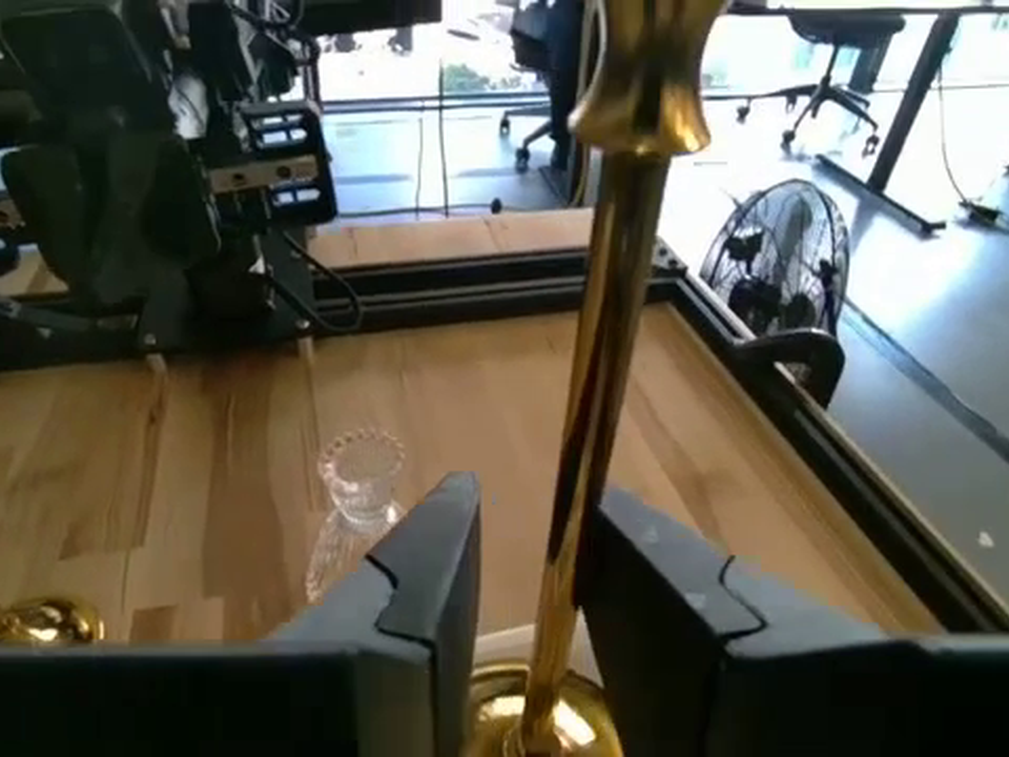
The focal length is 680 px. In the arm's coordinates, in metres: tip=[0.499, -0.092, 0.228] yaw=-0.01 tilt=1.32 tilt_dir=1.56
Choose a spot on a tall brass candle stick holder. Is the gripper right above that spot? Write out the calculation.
Tall brass candle stick holder: at (604, 316)
Spot straight below the gripper: (513, 722)
Gap right in the picture ≈ 0.002 m
Gap up in the picture ≈ -0.019 m (as if seen from straight overhead; perspective puts the point's pixel above the landing spot)
Picture right, in the arm's axes = (cos(yaw), sin(yaw)) = (cos(-0.01), sin(-0.01)) = (1.000, -0.010)
Picture up, in the arm's axes = (-sin(yaw), cos(yaw)) = (0.010, 1.000)
Move = gap right × picture right + gap up × picture up = 0.002 × (1.000, -0.010) + (-0.019) × (0.010, 1.000) = (0.002, -0.019) m
Target = tip + move = (0.499, -0.092) + (0.002, -0.019) = (0.501, -0.111) m
Distance to move = √(0.002² + (-0.019)²) = 0.019 m
Lined up (within 0.02 m)? 0.019 < 0.02, so yes
